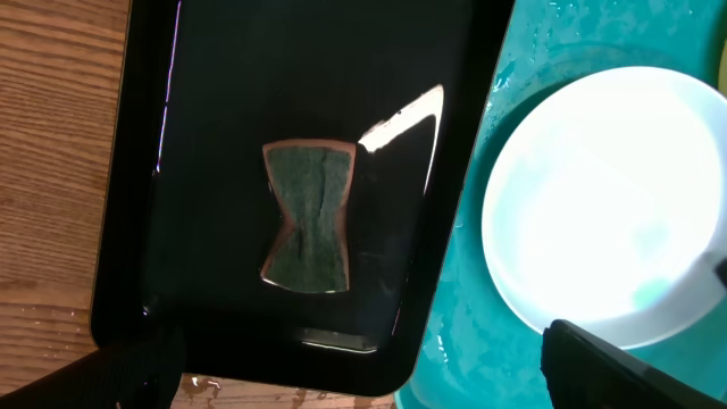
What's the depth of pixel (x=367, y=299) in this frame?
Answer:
0.255 metres
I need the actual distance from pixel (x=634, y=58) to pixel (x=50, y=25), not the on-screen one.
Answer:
0.362 metres
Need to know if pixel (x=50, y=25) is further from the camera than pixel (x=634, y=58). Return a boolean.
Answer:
false
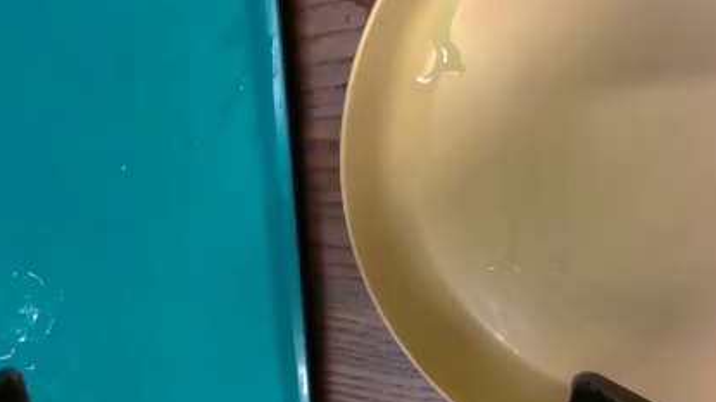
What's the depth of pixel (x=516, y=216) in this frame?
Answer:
0.170 metres
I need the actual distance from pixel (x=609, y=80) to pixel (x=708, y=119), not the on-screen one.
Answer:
0.026 metres
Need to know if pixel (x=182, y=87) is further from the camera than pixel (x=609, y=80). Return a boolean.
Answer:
true
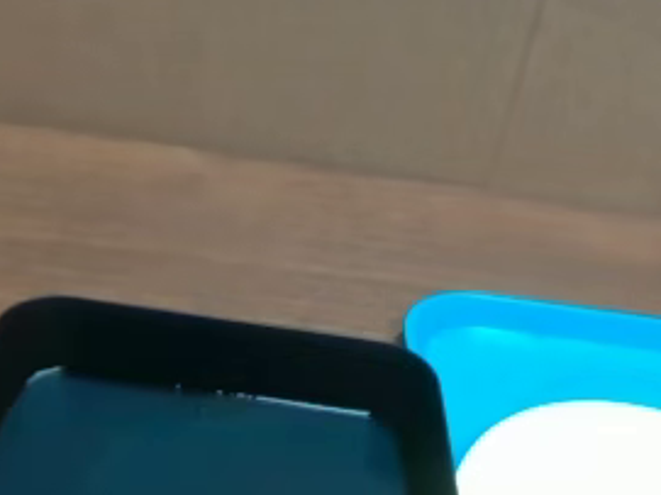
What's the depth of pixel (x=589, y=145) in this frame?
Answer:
0.620 metres
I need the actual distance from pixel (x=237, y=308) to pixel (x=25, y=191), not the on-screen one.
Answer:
0.180 metres
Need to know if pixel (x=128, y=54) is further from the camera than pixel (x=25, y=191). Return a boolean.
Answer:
true
